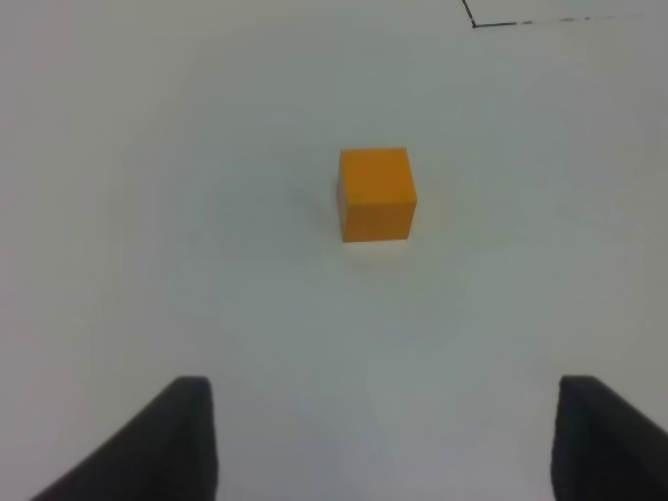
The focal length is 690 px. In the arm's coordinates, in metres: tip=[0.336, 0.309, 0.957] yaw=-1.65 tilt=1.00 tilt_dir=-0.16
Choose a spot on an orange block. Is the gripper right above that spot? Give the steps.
Orange block: at (378, 197)
Where the gripper would land: below the image
Error right in the image ≈ 0.024 m
Error up in the image ≈ 0.185 m
Image right, in the arm's axes = (cos(yaw), sin(yaw)) = (cos(-1.65), sin(-1.65)) = (-0.079, -0.997)
Image up, in the arm's axes = (-sin(yaw), cos(yaw)) = (0.997, -0.079)
Move = error right × image right + error up × image up = 0.024 × (-0.079, -0.997) + 0.185 × (0.997, -0.079) = (0.183, -0.039) m
Target = tip + move = (0.336, 0.309) + (0.183, -0.039) = (0.519, 0.270) m
Length of the move = √(0.183² + (-0.039)²) = 0.187 m
Lined up (within 0.02 m)? 0.187 ≥ 0.02, so no
